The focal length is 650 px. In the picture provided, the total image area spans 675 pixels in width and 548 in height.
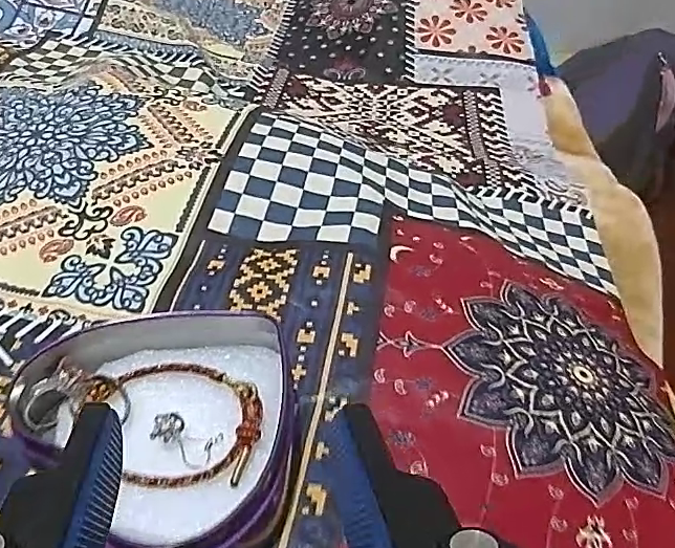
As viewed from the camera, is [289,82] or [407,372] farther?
[289,82]

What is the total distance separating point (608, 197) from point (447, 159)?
14.0 cm

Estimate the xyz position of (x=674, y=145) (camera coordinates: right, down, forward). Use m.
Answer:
(0.971, -0.351, 1.638)

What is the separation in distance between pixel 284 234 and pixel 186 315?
9.8cm

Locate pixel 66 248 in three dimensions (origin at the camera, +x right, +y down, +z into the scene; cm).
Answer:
(-13.2, -1.2, 29.8)

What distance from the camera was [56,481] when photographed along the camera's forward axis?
0.286 ft

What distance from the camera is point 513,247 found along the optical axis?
36.7 centimetres

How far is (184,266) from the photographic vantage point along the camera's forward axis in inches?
11.79

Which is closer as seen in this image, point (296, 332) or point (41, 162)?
point (296, 332)

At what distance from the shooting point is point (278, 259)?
30.3cm

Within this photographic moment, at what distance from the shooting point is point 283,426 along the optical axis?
0.200 metres

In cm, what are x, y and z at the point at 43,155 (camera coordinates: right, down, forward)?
(-16.6, -6.9, 33.9)

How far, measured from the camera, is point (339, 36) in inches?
26.19

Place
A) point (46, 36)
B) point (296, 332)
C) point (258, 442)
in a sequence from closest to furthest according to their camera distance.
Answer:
point (258, 442) → point (296, 332) → point (46, 36)

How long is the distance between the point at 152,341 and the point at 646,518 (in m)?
0.201

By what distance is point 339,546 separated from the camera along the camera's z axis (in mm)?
200

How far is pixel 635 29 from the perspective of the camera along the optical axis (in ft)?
4.595

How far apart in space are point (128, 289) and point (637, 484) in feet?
0.770

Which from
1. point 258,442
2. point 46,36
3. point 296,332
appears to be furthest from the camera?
point 46,36

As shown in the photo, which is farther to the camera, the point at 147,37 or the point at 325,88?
the point at 325,88

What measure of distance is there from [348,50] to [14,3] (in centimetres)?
34.7

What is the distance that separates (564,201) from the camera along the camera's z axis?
45.2cm

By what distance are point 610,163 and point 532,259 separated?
107.2cm
